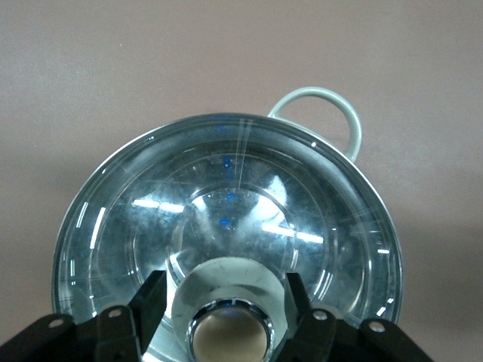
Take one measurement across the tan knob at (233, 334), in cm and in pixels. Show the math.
Physical span ≈ 3.6 cm
Endpoints: (192, 334), (267, 334)
Span in the image = 267 - 192 = 75 px
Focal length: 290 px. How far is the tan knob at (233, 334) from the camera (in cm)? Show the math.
Distance = focal length · physical span / span in the image = 290 · 3.6 / 75 = 13.9 cm
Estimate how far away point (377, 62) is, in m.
0.327
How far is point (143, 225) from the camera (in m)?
0.228
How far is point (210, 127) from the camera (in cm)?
19.3
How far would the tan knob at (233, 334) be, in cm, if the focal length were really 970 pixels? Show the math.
Distance = focal length · physical span / span in the image = 970 · 3.6 / 75 = 46.6 cm
